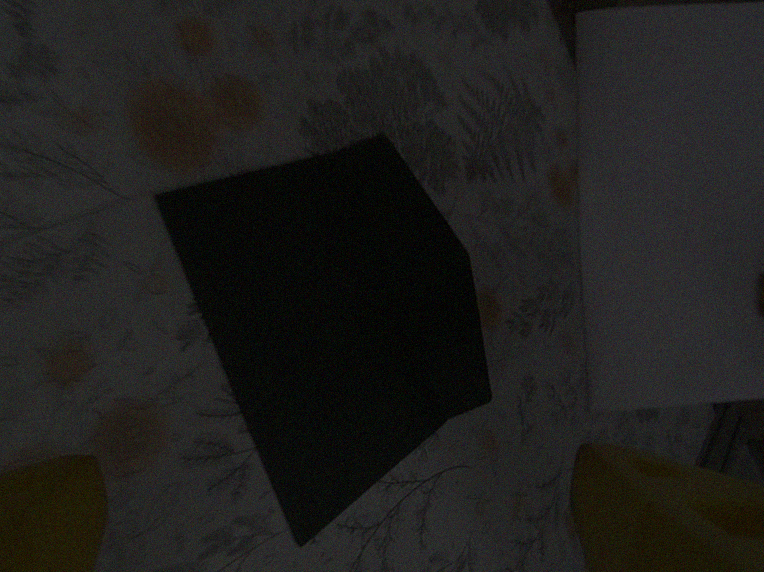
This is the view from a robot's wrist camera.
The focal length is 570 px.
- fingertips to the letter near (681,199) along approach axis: 10.0 cm
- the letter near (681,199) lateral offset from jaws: 11.1 cm right
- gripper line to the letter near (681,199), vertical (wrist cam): 1.5 cm up
